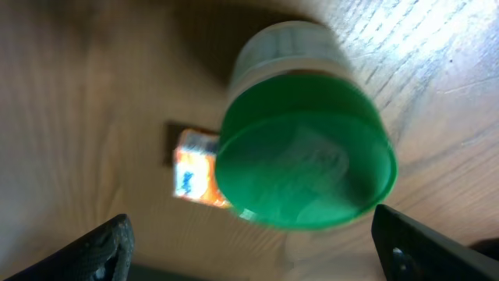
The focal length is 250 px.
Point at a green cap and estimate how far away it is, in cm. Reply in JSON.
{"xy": [306, 165], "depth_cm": 9.1}
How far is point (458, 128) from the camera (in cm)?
16.9
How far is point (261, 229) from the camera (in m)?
0.280
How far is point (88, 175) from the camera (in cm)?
24.4
